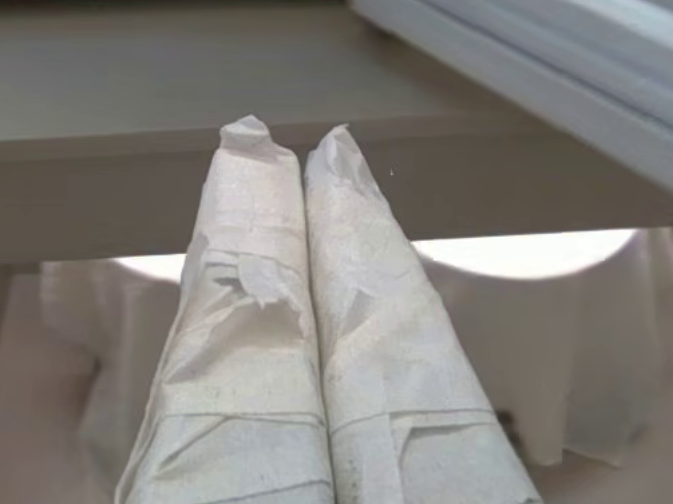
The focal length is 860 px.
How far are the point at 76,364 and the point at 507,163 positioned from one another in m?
0.60

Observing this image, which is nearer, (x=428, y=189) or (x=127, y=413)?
(x=428, y=189)

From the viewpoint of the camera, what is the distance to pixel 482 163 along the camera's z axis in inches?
19.01

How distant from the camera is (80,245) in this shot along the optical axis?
494mm

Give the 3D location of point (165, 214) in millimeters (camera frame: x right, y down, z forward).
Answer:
(-97, -21, 483)

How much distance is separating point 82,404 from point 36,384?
2.23 inches

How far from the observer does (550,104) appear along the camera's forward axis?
1.326ft

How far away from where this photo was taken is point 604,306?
0.75 metres

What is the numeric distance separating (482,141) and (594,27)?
101 mm

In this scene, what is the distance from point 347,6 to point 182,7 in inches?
3.82

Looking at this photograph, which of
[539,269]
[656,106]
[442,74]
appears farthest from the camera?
[539,269]

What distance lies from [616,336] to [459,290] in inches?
6.03

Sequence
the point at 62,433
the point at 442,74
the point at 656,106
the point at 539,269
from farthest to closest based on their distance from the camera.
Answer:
the point at 62,433 → the point at 539,269 → the point at 442,74 → the point at 656,106

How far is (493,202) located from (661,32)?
0.517 ft

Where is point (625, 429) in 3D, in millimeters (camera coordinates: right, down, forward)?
(268, 168, 872)

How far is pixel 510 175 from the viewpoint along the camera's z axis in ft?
1.62

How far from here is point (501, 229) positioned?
0.53 m

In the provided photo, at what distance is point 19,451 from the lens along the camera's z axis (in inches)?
33.52

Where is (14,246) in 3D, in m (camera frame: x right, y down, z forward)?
(-0.187, -0.003, 0.487)

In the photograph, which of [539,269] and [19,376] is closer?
[539,269]

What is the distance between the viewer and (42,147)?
433 mm

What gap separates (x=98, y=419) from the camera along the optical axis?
818mm
